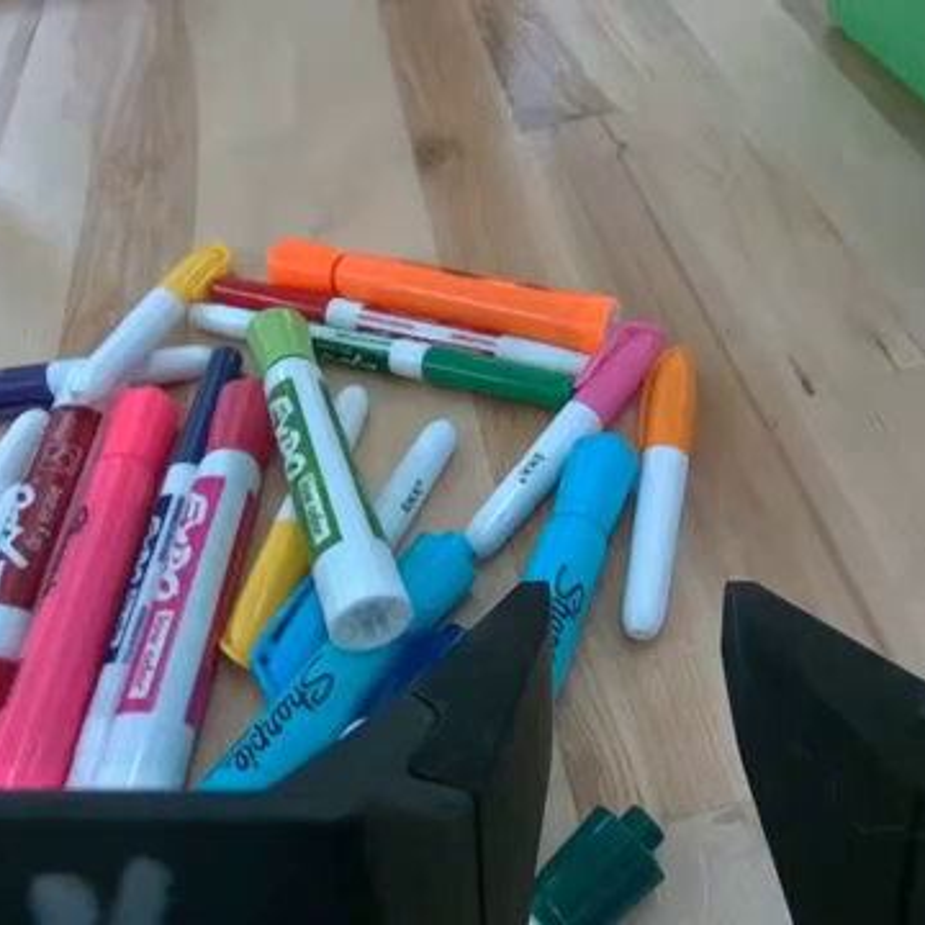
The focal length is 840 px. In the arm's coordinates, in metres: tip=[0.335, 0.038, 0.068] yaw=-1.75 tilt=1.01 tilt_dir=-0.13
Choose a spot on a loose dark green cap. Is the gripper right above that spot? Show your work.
Loose dark green cap: pixel (607, 862)
Where the gripper would land: (643, 798)
Offset right in the picture ≈ -0.007 m
Offset up in the picture ≈ -0.016 m
Picture right, in the arm's axes = (cos(yaw), sin(yaw)) = (cos(-1.75), sin(-1.75)) = (-0.178, -0.984)
Picture up, in the arm's axes = (-sin(yaw), cos(yaw)) = (0.984, -0.178)
Move = offset right · picture right + offset up · picture up = -0.007 · (-0.178, -0.984) + (-0.016) · (0.984, -0.178) = (-0.014, 0.010) m
Target = tip + move = (0.335, 0.038) + (-0.014, 0.010) = (0.321, 0.048) m
Distance to move = √((-0.014)² + 0.010²) = 0.017 m
Lined up (within 0.02 m)? 0.017 < 0.02, so yes
